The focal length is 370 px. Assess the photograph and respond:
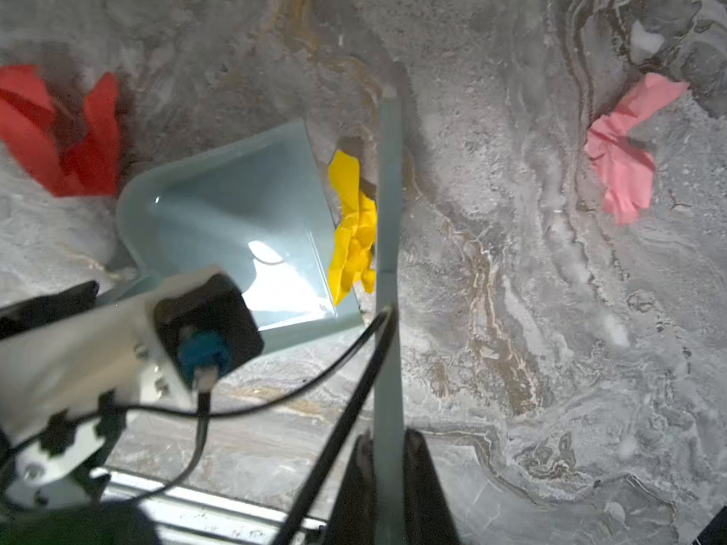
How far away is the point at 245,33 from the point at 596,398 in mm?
340

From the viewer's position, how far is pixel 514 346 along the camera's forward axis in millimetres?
266

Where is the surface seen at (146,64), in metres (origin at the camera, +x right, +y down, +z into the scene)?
(-0.117, -0.106, 0.200)

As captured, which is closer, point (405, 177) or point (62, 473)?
point (62, 473)

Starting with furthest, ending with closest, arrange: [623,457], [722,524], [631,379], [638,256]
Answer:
[722,524]
[623,457]
[631,379]
[638,256]

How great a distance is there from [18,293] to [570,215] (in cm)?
36.2

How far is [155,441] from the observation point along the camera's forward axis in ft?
0.976

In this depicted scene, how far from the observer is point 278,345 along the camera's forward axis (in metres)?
0.266

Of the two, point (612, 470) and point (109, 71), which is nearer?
point (109, 71)

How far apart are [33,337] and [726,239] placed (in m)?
0.380

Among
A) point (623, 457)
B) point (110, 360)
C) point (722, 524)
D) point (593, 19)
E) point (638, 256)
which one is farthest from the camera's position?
point (722, 524)

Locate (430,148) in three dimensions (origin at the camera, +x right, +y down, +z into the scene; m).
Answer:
(0.041, -0.071, 0.214)

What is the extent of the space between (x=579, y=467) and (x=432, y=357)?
0.560 feet

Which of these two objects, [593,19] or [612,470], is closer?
[593,19]

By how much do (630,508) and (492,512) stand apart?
12.8 cm

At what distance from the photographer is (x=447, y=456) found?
1.003ft

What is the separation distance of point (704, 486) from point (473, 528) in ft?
0.689

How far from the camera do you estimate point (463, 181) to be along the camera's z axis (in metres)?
0.222

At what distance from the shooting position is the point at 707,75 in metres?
0.196

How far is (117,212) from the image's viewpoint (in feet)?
0.757

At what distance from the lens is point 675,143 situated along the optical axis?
21.2 centimetres

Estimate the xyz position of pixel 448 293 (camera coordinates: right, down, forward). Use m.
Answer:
(0.059, 0.013, 0.250)

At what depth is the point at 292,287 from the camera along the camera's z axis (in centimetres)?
24.9
